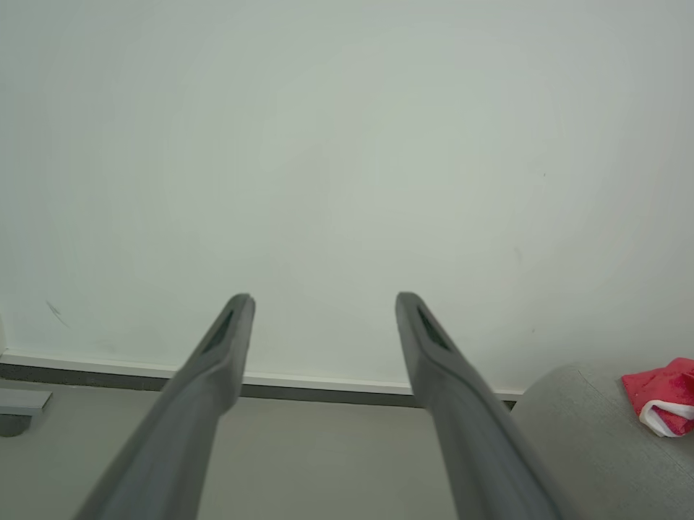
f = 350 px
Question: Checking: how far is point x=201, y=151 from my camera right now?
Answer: 565 millimeters

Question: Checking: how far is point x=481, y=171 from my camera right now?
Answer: 674 millimeters

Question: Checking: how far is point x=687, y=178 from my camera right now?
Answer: 765 millimeters

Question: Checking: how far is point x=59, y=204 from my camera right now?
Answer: 547 millimeters

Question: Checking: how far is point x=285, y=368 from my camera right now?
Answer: 765 millimeters

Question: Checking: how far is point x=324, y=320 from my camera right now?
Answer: 734 millimeters

